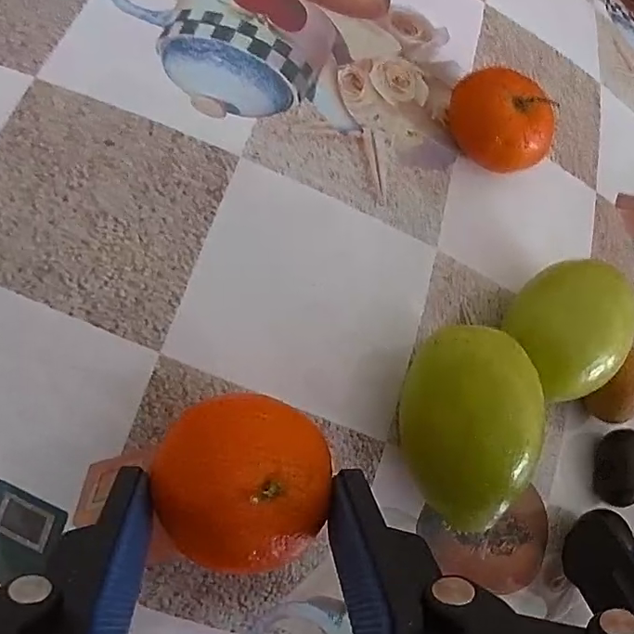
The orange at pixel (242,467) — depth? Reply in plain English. From the viewpoint of this photo, the orange at pixel (242,467) is 10.5 cm away.
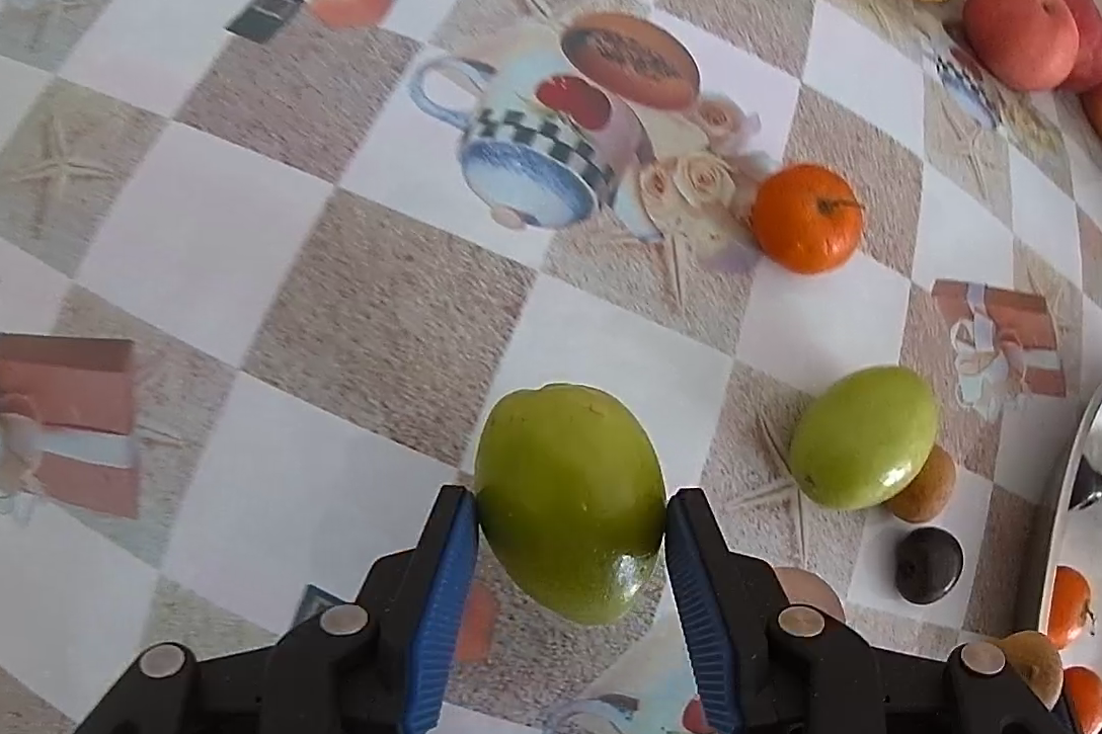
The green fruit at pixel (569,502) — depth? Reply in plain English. From the viewpoint of this photo, the green fruit at pixel (569,502) is 11.0 cm away.
